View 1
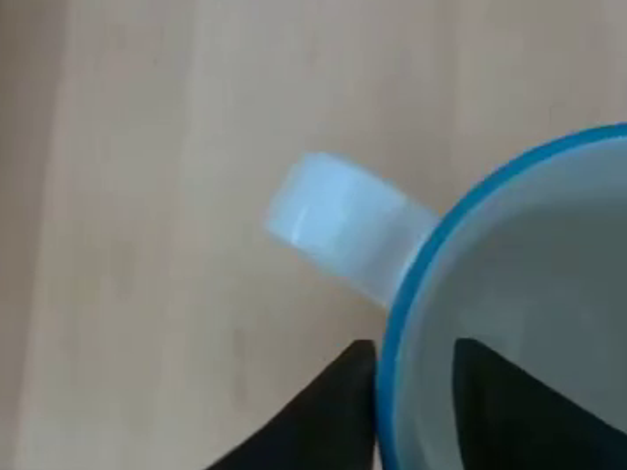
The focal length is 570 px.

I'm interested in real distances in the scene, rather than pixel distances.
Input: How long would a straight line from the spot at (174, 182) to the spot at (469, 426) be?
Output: about 0.150 metres
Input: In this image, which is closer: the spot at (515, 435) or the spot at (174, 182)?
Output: the spot at (515, 435)
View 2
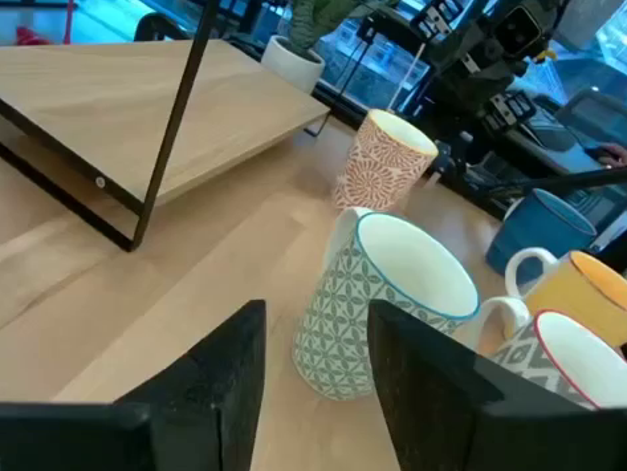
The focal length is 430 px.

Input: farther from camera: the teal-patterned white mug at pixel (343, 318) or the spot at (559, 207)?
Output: the spot at (559, 207)
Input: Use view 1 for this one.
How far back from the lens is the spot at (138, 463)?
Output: about 0.197 metres
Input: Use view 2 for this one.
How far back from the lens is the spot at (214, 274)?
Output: about 0.321 metres
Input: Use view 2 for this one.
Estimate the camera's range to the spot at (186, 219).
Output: about 0.352 metres
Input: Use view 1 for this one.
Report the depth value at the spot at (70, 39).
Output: about 0.221 metres
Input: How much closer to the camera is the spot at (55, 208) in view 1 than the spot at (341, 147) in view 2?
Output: 0.442 metres
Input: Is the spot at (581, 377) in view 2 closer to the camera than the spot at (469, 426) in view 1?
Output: no
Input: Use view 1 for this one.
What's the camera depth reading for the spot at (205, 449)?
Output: about 0.194 metres
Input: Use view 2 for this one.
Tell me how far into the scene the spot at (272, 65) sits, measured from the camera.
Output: about 0.646 metres
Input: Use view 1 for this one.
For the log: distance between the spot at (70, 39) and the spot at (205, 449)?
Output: about 0.157 metres
